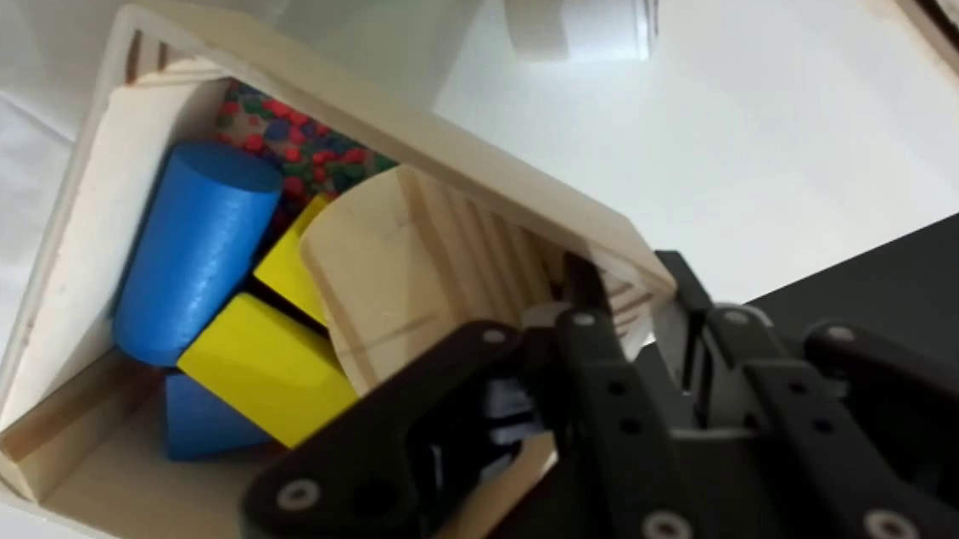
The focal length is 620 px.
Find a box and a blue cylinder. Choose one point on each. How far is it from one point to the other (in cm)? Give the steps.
Box: pixel (71, 431), depth ≈ 18.5 cm
Blue cylinder: pixel (218, 193), depth ≈ 17.0 cm
Gap across the image ≈ 8.6 cm
Depth gap = 18.5 - 17.0 = 1.5 cm
Straight-line distance = √(gap across the image² + depth gap²) = √(8.6² + 1.5²) = 8.7 cm
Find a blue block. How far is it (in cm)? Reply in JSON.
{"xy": [210, 429], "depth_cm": 20.1}
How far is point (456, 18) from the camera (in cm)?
23.3
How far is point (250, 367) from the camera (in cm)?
18.6
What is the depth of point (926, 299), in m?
0.26
